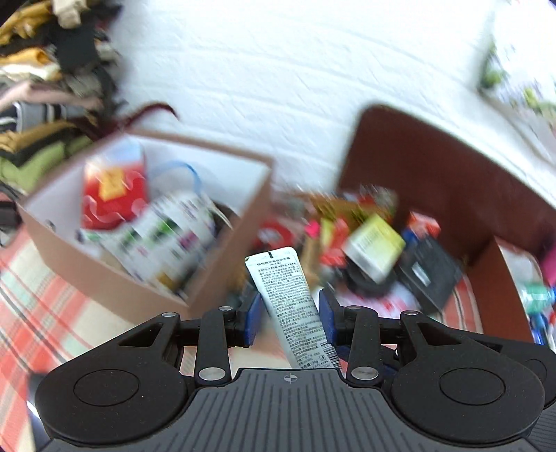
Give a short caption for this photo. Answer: Gripper holding a packet near boxes of assorted items
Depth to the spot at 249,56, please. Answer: The spot at 249,56 sits about 34.8 cm away.
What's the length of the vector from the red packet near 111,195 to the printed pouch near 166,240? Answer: approx 13.7 cm
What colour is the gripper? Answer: Black
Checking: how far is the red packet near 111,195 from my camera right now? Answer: 30.0 cm from the camera.
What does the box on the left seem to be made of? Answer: It seems to be made of cardboard.
